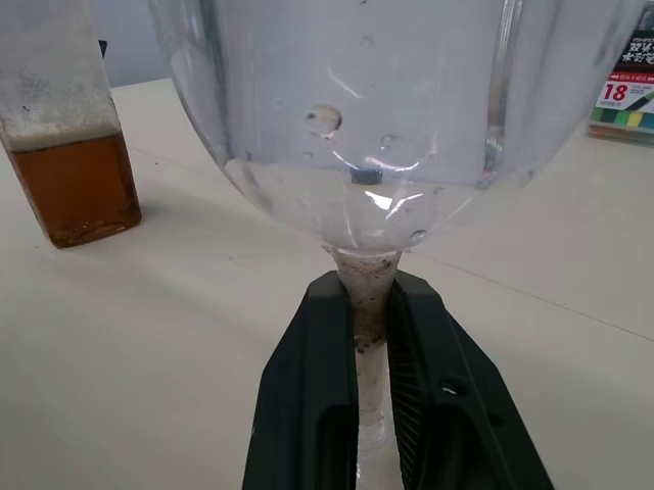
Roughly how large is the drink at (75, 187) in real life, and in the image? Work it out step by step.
Actual size ≈ 6.2 cm
Edges: (66, 144), (87, 240)
Size in the image = √((87 - 66)² + (240 - 144)²) = 98 px
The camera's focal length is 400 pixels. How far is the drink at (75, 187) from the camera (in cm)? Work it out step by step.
Depth = focal length · actual size / size in the image = 400 · 6.2 / 98 = 25.3 cm
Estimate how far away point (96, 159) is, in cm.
24.3
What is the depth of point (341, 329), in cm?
7.1
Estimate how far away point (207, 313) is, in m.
0.202
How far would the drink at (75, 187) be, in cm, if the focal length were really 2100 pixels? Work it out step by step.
Depth = focal length · actual size / size in the image = 2100 · 6.2 / 98 = 132.9 cm
